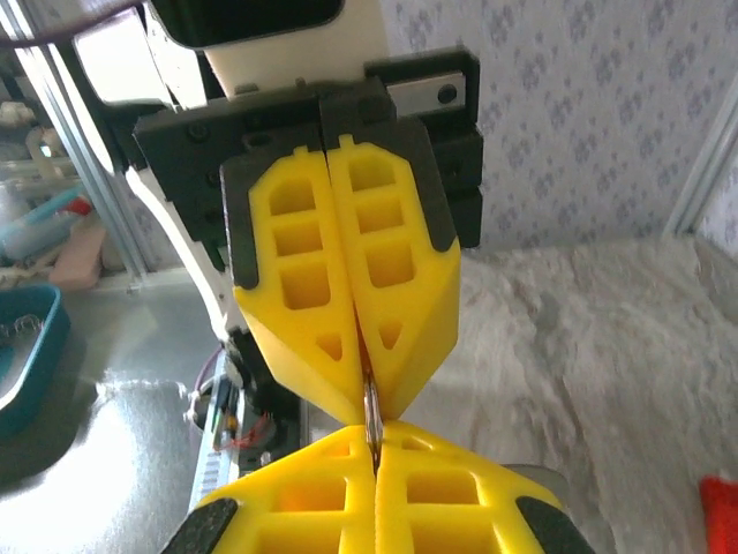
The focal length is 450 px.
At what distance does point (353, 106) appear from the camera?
119 mm

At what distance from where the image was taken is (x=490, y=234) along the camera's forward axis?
33.65 inches

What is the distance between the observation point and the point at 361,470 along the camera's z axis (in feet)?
0.237

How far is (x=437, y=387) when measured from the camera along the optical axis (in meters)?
0.592

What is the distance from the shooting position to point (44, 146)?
39.82 inches

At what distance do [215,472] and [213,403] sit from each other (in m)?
0.098

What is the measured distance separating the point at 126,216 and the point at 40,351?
9.70 inches

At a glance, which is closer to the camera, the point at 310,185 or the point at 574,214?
the point at 310,185

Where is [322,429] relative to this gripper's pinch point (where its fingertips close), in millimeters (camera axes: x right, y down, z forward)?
(-60, 151, 458)

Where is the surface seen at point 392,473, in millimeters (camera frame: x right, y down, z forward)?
(3, 31, 71)

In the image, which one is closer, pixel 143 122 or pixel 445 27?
pixel 143 122

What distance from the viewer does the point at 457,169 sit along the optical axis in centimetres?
15.1

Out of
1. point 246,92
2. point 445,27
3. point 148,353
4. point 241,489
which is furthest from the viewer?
point 148,353

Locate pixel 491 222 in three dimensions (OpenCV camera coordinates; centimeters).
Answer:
(22.5, -10.3, 83.5)

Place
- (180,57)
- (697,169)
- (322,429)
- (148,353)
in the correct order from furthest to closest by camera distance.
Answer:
(697,169) > (148,353) > (322,429) > (180,57)

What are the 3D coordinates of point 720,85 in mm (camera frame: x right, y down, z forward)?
(559, -306, 714)

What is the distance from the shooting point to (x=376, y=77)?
0.131 metres

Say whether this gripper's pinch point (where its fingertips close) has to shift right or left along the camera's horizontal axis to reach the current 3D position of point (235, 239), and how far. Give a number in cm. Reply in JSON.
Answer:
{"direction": "left", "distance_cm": 3.2}

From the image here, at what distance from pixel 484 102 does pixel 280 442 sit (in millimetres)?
567

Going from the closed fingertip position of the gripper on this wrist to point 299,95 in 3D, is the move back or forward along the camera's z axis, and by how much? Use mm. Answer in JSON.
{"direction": "forward", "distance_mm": 33}

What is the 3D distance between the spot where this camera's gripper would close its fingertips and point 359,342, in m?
0.022

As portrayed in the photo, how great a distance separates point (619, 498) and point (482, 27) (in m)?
0.611

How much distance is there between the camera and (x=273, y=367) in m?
0.108

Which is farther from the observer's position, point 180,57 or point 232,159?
point 180,57

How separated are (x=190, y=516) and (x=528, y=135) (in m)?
0.775

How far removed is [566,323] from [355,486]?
0.671m

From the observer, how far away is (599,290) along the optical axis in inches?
28.42
